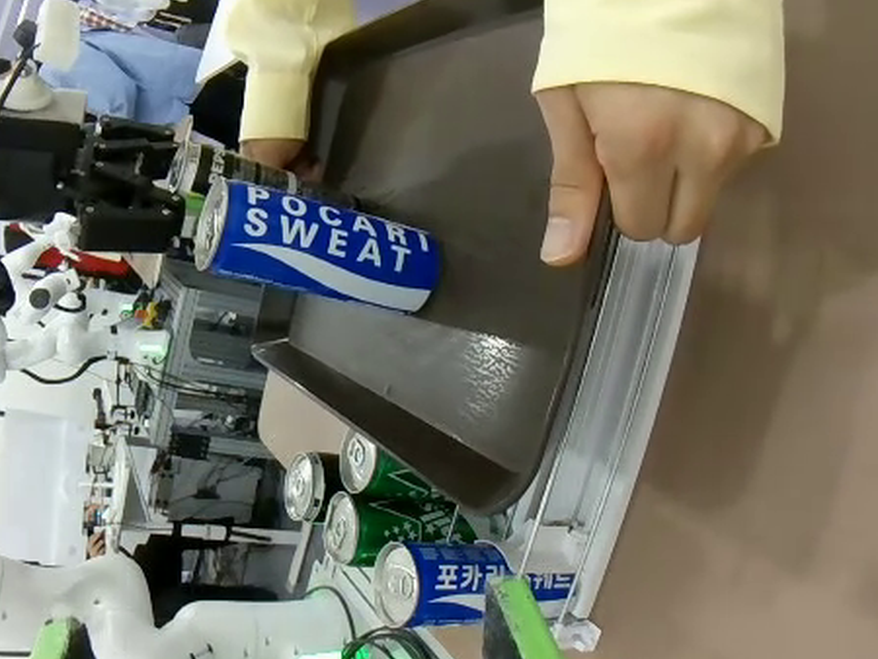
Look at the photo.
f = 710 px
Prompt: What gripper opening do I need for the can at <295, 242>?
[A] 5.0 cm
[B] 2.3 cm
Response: A

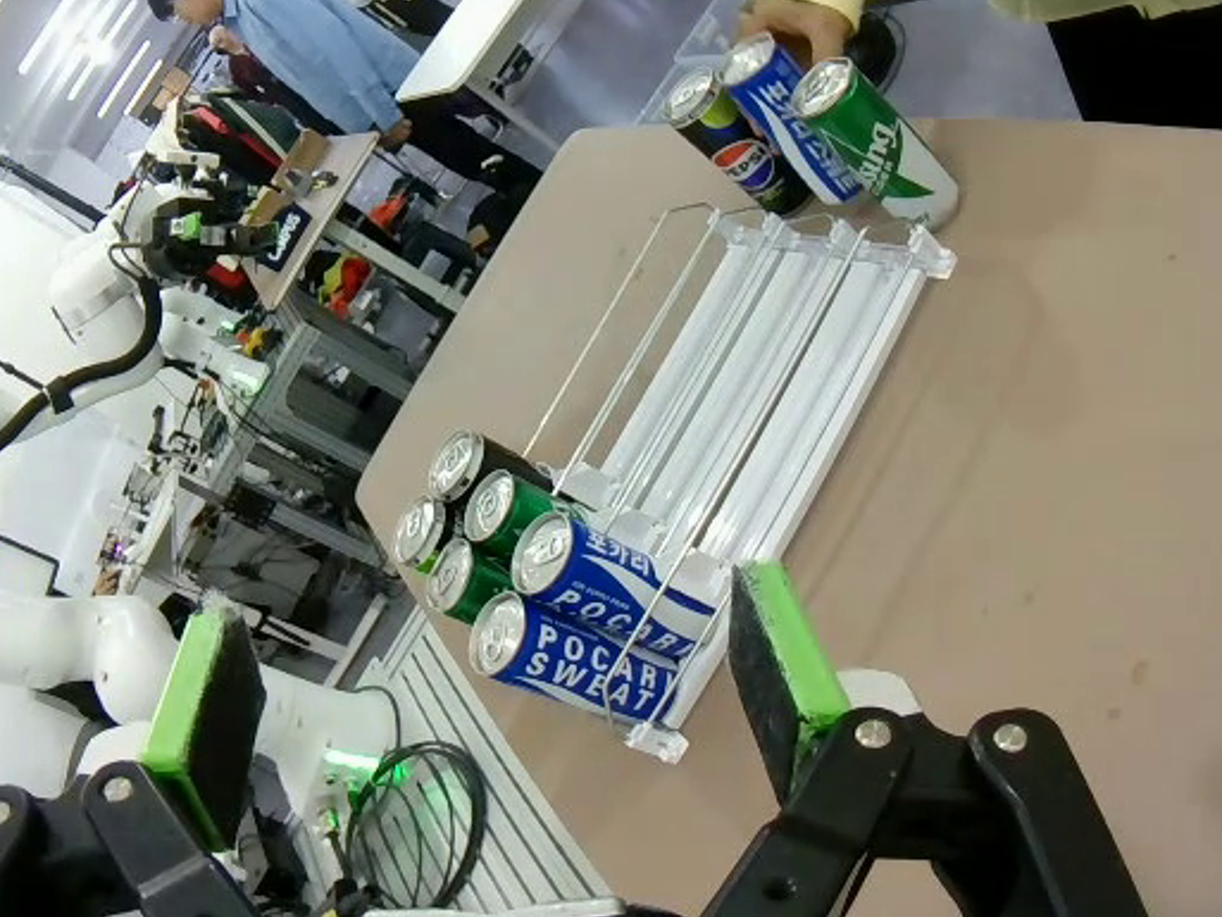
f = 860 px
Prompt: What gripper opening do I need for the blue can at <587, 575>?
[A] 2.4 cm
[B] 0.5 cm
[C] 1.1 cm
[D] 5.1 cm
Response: D

